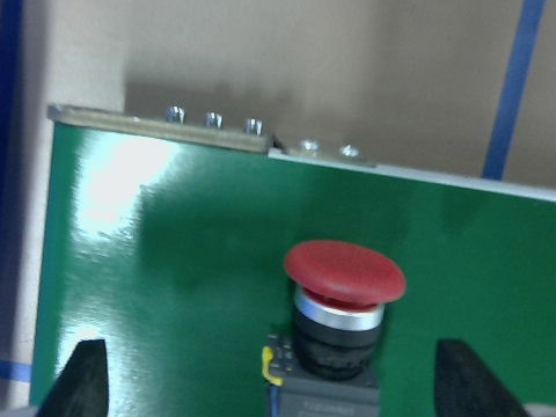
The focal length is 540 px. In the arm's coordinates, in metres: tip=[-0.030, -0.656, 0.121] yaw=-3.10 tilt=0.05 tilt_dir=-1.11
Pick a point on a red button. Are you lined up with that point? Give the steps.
Red button: pixel (345, 276)
Going straight down, the gripper lands at: (271, 304)
Offset right in the image ≈ 0.025 m
Offset up in the image ≈ 0.015 m
Image right, in the arm's axes = (cos(yaw), sin(yaw)) = (cos(-3.10), sin(-3.10)) = (-0.999, -0.042)
Image up, in the arm's axes = (-sin(yaw), cos(yaw)) = (0.042, -0.999)
Move = offset right × image right + offset up × image up = 0.025 × (-0.999, -0.042) + 0.015 × (0.042, -0.999) = (-0.024, -0.016) m
New position = tip + move = (-0.030, -0.656) + (-0.024, -0.016) = (-0.054, -0.672) m
Length of the move = √((-0.024)² + (-0.016)²) = 0.029 m
Lined up (within 0.02 m)? 0.029 ≥ 0.02, so no
